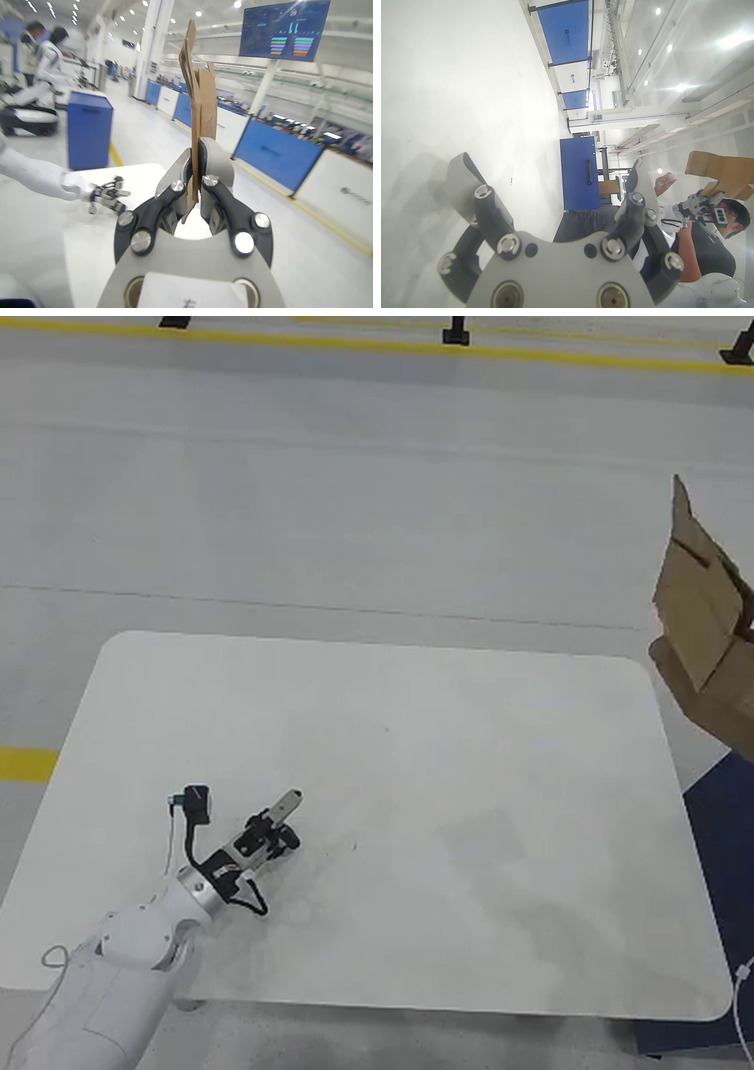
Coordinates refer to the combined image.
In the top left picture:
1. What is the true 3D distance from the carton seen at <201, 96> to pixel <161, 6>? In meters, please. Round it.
Approx. 6.4 m.
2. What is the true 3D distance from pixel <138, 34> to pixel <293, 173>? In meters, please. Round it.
Approx. 7.6 m.
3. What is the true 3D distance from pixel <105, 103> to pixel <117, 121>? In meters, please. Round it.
Approx. 2.3 m.
